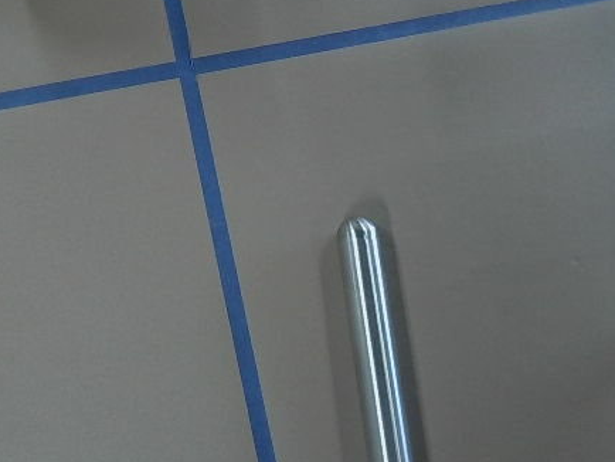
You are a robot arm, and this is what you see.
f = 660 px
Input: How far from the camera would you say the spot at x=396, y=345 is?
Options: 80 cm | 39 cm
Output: 39 cm
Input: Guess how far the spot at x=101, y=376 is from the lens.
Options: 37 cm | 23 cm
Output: 37 cm
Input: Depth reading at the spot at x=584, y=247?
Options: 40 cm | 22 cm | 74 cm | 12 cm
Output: 40 cm
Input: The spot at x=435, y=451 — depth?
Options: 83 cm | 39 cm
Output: 39 cm
